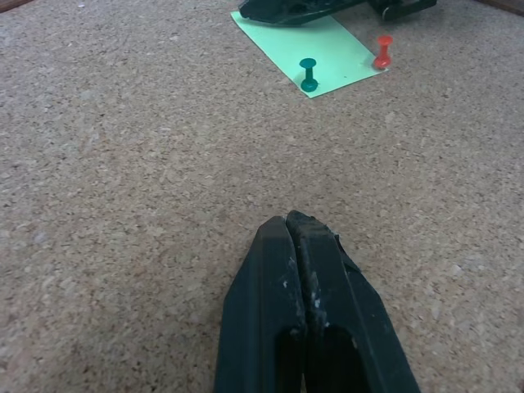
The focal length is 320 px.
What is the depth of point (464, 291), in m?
0.099
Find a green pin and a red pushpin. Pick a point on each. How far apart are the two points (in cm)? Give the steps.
Green pin: pixel (309, 74), depth ≈ 14.0 cm
Red pushpin: pixel (381, 51), depth ≈ 15.0 cm
Difference in the image plane ≈ 3.9 cm
Depth difference = 15.0 − 14.0 = 1.0 cm
Total distance = √(difference in the image plane² + depth difference²) = √(3.9² + 1.0²) = 4.0 cm
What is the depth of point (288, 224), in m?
0.094
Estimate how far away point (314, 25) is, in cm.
17.5
